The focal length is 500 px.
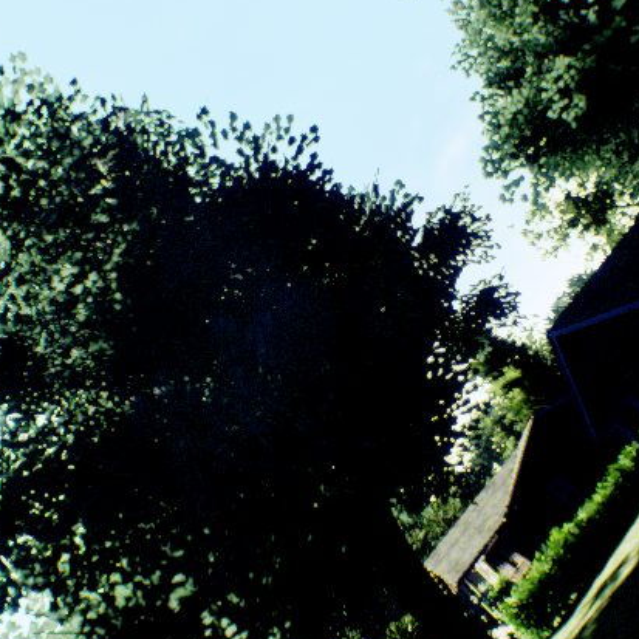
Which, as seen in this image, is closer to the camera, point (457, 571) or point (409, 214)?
point (409, 214)

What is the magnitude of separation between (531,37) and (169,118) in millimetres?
16468

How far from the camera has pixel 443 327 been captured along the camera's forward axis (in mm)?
24047

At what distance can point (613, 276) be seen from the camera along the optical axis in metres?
10.3

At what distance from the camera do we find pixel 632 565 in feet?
58.7

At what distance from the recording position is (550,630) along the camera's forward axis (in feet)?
75.8

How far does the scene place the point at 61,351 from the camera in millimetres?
11038

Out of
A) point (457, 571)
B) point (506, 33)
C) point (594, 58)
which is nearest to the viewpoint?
point (594, 58)

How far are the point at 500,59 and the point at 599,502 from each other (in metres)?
22.9

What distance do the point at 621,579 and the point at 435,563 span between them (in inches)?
556

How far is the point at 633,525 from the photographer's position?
22.2 meters

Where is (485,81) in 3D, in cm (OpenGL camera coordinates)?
(822, 1175, -2370)

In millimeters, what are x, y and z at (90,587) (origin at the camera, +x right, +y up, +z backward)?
(-5433, -6403, -12343)

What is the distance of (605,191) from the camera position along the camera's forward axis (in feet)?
160

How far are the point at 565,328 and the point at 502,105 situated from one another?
1838 centimetres

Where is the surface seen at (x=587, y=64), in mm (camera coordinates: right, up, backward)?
(10412, 9900, -18396)

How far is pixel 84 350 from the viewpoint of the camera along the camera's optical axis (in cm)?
1110

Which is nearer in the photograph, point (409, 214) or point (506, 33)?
point (409, 214)

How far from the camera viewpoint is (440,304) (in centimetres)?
2368

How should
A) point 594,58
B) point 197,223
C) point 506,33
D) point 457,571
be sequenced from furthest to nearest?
point 457,571, point 506,33, point 594,58, point 197,223

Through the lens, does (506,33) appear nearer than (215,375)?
No

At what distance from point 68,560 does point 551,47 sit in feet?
83.3

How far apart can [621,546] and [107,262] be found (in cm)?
2387
